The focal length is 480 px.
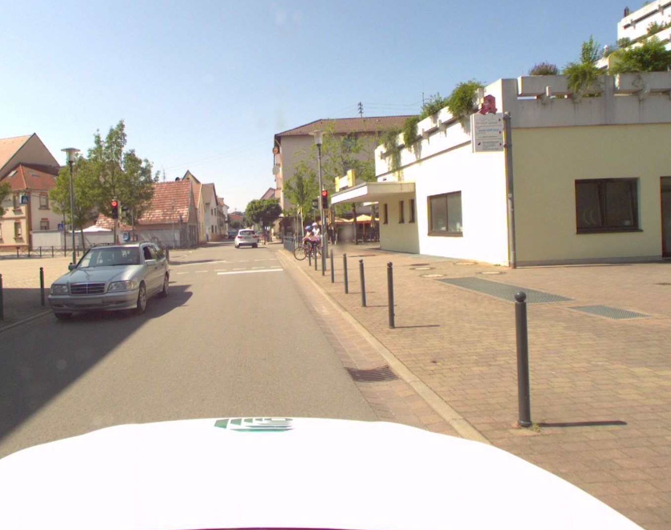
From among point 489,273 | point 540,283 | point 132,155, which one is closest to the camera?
point 540,283

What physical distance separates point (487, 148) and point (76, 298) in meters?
11.2

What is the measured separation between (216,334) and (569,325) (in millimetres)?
4870

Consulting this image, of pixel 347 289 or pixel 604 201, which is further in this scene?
pixel 604 201

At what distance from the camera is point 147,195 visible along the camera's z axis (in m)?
24.3

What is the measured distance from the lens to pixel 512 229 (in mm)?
14355

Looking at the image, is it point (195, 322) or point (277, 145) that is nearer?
point (195, 322)

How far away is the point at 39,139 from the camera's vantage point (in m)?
58.4

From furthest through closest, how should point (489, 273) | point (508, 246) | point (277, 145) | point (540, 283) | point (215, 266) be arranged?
1. point (277, 145)
2. point (215, 266)
3. point (508, 246)
4. point (489, 273)
5. point (540, 283)

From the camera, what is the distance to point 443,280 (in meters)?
12.1

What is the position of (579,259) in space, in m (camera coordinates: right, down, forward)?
(6.68, -0.22, 15.34)

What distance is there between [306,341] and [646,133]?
13.5 m

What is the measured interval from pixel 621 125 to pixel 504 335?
1139 cm

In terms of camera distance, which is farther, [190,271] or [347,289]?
[190,271]

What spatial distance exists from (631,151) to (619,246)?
2.70 m

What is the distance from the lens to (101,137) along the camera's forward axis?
964 inches

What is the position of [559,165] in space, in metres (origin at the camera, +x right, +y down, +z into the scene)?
(6.13, -2.84, 15.05)

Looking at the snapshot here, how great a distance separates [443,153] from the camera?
60.7 ft

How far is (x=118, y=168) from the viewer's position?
2434 cm

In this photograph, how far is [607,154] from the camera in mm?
15308

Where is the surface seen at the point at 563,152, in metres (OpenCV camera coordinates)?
(6.24, -3.22, 15.03)

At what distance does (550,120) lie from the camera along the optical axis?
14776 mm

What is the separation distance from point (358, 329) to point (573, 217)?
1022 cm
